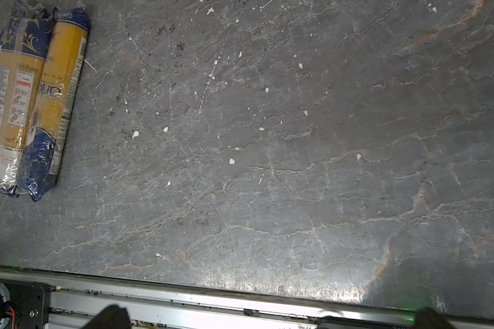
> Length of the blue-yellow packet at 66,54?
~27.9 centimetres
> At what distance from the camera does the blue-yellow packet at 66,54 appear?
~45.2 centimetres
